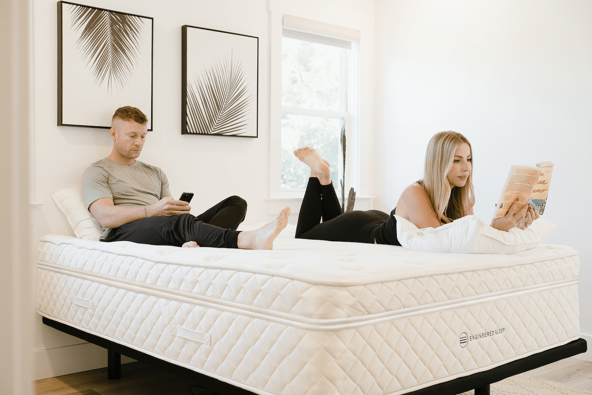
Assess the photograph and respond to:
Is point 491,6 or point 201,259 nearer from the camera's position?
point 201,259

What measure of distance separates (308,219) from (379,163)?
163 cm

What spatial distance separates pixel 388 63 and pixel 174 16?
1982 mm

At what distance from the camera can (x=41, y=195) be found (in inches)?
108

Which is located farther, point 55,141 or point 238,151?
point 238,151

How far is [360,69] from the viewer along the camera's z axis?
4.47 meters

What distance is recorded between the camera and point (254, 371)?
4.55 ft

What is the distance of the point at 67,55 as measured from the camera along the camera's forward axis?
2.81 metres

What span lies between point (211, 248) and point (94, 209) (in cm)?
93

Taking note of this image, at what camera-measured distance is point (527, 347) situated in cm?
178

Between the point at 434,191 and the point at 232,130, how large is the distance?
1.73m

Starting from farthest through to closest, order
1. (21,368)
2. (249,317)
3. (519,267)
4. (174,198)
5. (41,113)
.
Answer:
1. (174,198)
2. (41,113)
3. (519,267)
4. (249,317)
5. (21,368)

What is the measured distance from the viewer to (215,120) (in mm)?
3474

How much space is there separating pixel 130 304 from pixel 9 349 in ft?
5.30

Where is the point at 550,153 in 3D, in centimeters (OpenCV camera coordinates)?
(164, -28, 327)

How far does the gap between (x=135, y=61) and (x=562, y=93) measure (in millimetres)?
2683

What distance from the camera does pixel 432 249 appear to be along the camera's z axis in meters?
1.96

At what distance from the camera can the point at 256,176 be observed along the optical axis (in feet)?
12.3

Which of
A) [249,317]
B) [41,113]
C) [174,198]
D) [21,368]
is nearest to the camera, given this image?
[21,368]

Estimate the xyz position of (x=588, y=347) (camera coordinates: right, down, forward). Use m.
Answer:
(1.76, 0.90, 3.04)

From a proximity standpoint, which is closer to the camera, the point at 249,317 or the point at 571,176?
the point at 249,317

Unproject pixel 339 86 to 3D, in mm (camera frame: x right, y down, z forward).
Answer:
(384, -984, 4482)

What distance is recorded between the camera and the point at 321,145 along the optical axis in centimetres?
434
